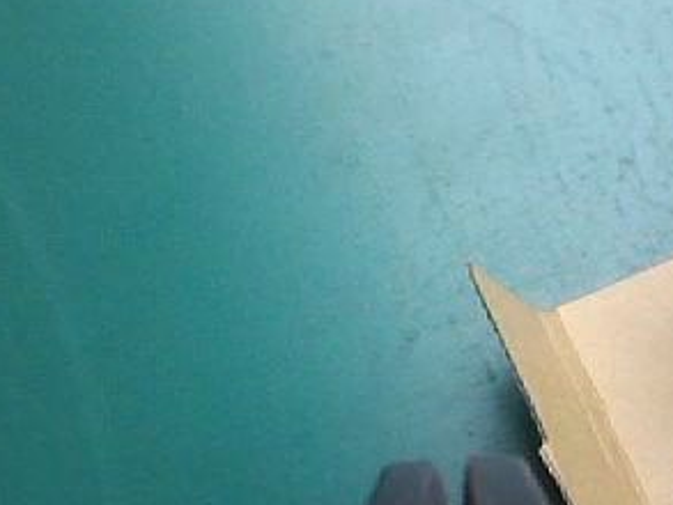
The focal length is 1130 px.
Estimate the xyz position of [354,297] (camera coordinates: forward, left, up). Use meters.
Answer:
(0.427, -0.007, -0.017)

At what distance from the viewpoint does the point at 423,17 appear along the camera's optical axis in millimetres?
466

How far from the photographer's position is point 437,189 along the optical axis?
17.23 inches

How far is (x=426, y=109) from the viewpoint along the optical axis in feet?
1.478

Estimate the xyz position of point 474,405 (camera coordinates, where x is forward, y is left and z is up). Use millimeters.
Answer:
(406, -50, -55)

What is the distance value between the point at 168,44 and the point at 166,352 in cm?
13.2

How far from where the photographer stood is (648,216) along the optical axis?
1.382 feet

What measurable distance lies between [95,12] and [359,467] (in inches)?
8.83

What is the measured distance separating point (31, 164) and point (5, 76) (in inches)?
1.69

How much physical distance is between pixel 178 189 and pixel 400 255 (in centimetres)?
9.3

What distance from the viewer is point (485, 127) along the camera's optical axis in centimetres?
44.4

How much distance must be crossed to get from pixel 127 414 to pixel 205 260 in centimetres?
6.4

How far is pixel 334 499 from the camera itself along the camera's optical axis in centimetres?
40.2

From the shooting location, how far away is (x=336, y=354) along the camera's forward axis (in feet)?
1.379

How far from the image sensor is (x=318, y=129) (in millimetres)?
454

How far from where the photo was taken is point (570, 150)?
1.428 feet

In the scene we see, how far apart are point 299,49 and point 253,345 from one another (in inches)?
4.98

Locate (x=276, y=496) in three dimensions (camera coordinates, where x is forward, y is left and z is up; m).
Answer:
(0.406, 0.021, -0.087)
